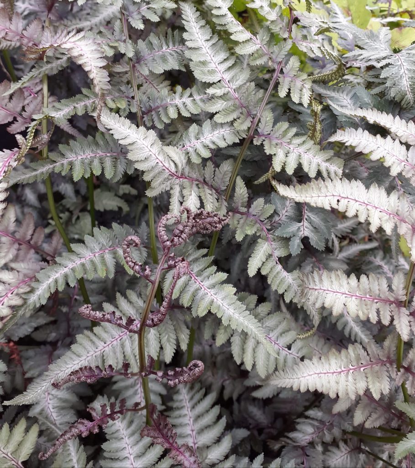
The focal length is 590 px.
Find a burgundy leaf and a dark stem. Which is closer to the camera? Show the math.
Burgundy leaf: at (110, 318), depth ≈ 42.6 cm
Dark stem: at (237, 168), depth ≈ 52.0 cm
Depths: 42.6 < 52.0
Closer: burgundy leaf
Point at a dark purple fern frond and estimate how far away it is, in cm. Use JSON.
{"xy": [91, 425], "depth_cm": 43.7}
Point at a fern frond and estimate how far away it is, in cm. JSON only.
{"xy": [85, 356], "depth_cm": 48.4}
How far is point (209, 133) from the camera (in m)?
0.510
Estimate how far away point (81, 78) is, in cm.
59.3
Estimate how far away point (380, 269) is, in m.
0.602
